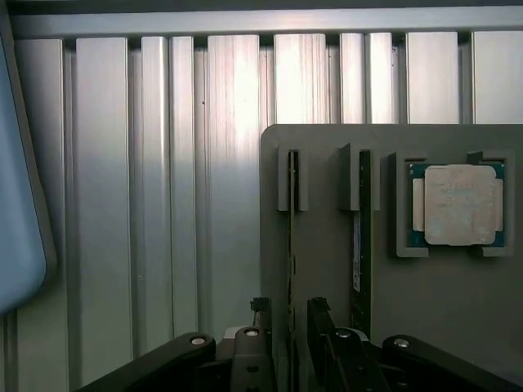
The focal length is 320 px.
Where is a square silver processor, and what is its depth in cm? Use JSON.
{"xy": [460, 191], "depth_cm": 16.9}
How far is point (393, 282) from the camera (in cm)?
18.2
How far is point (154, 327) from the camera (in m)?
0.19
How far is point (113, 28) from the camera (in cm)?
19.3
